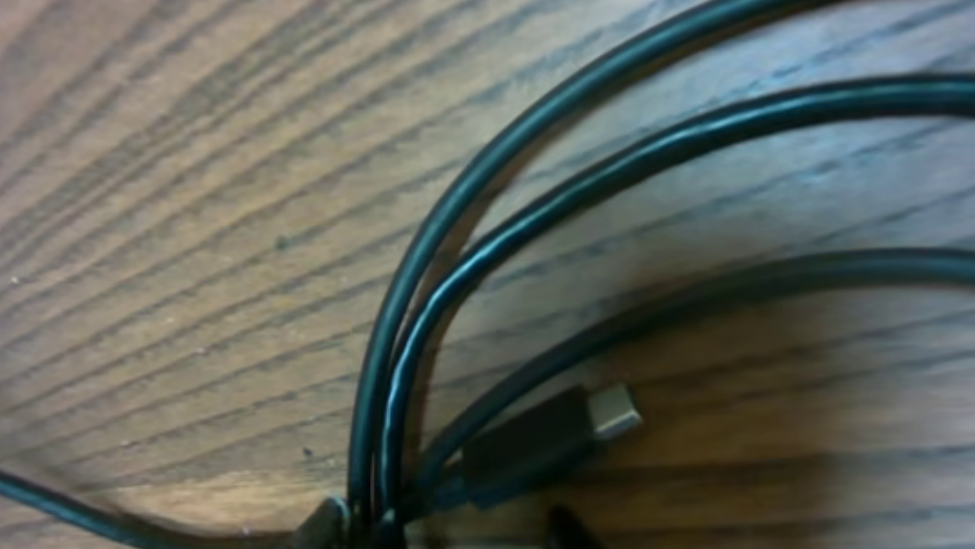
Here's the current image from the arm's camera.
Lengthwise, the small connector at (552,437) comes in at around 3 cm.
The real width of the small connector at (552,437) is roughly 1 cm.
